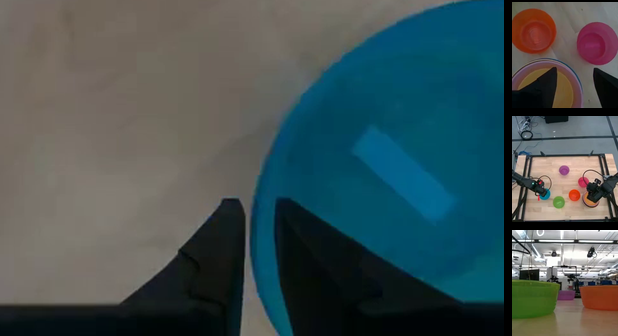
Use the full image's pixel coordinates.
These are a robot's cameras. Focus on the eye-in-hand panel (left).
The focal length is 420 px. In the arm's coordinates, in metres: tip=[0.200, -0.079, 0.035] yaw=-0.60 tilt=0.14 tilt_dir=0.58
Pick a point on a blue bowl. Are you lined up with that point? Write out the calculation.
Blue bowl: pixel (449, 152)
Where the gripper would land: (243, 168)
Offset right in the image ≈ 0.074 m
Offset up in the image ≈ 0.007 m
Image right, in the arm's axes = (cos(yaw), sin(yaw)) = (cos(-0.60), sin(-0.60)) = (0.825, -0.565)
Image up, in the arm's axes = (-sin(yaw), cos(yaw)) = (0.565, 0.825)
Move = offset right · image right + offset up · image up = 0.074 · (0.825, -0.565) + 0.007 · (0.565, 0.825) = (0.065, -0.036) m
Target = tip + move = (0.200, -0.079) + (0.065, -0.036) = (0.265, -0.115) m
Length of the move = √(0.065² + (-0.036)²) = 0.074 m
Lined up (within 0.02 m)? 0.074 ≥ 0.02, so no
